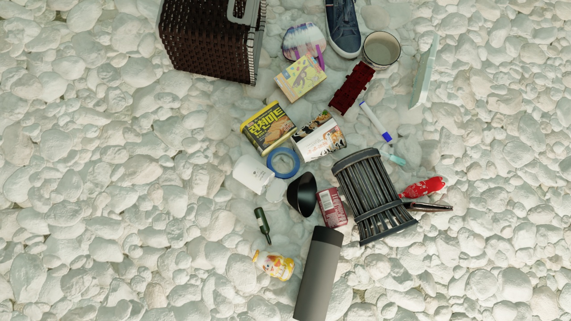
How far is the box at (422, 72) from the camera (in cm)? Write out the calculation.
Opposite edges: (434, 35), (418, 105)
True size parallel to the image plane ≈ 21.3 cm
Apparent size = √((434 − 418)² + (105 − 35)²) = 72 px
Focal length ≈ 410 px
Distance = focal length × true size / apparent size = 410 × 21.3 / 72 = 121.3 cm
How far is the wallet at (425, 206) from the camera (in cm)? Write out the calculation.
Opposite edges: (403, 205), (452, 209)
True size parallel to the image plane ≈ 13.5 cm
Apparent size = √((452 − 403)² + (209 − 205)²) = 49 px
Distance = focal length × true size / apparent size = 410 × 13.5 / 49 = 113.0 cm
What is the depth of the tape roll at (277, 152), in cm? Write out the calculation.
Opposite edges: (266, 162), (300, 162)
True size parallel to the image plane ≈ 9.6 cm
Apparent size = 300 − 266 = 34 px
Distance = focal length × true size / apparent size = 410 × 9.6 / 34 = 115.8 cm
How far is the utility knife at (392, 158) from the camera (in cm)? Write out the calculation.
Opposite edges: (379, 151), (405, 164)
True size parallel to the image plane ≈ 8.1 cm
Apparent size = √((405 − 379)² + (164 − 151)²) = 29 px
Distance = focal length × true size / apparent size = 410 × 8.1 / 29 = 114.5 cm
